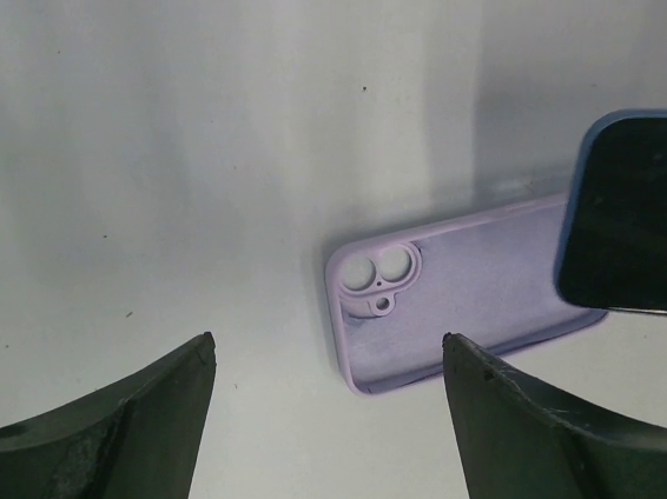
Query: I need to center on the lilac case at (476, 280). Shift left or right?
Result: Going by the photo, right.
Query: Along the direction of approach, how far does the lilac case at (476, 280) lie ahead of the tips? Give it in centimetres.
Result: 6.0 centimetres in the pointing direction.
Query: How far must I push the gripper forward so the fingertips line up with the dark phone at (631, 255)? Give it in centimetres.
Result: Roughly 2.3 centimetres.
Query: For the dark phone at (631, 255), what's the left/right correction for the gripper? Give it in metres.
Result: From here, 0.103 metres to the right.
